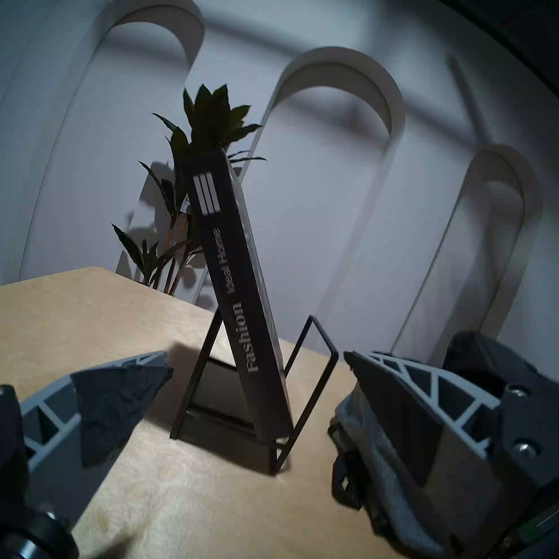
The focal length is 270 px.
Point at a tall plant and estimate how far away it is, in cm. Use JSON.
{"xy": [216, 125], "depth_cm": 121.3}
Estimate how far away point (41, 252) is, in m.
1.726
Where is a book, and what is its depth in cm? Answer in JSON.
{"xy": [214, 187], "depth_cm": 20.5}
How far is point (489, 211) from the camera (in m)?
1.797
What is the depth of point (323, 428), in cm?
36.0
